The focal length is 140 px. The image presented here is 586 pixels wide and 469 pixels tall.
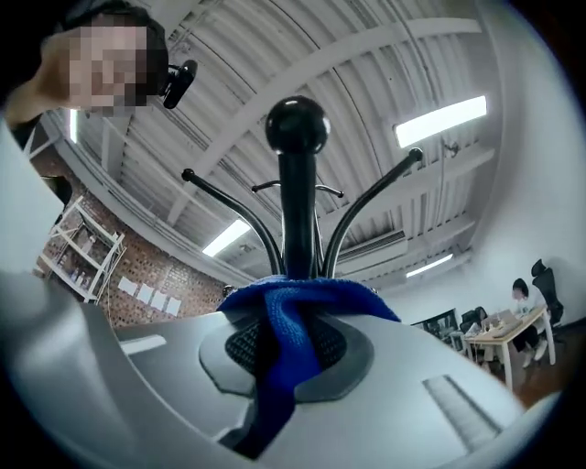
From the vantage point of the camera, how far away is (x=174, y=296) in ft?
6.624

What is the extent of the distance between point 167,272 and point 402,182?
423.1 cm

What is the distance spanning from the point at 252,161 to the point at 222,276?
8.865ft

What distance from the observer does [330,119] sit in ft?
3.948

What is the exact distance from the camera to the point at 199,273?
2.634m

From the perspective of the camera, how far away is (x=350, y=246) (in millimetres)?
2785

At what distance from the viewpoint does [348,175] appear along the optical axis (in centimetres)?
166.5

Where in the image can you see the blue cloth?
[294,311]

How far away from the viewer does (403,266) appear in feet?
11.296

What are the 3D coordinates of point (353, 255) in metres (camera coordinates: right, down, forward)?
(1.165, 0.445, 2.457)

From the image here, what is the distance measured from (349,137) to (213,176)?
183.9cm

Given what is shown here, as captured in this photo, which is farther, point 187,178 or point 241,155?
point 241,155

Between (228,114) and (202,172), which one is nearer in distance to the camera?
(228,114)

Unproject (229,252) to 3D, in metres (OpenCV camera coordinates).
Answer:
(-1.524, 0.509, 3.183)

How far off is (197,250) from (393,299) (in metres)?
5.449

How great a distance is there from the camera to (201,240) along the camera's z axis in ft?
9.311

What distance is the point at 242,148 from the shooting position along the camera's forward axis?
1.481 meters

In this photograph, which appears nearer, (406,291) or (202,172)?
(202,172)
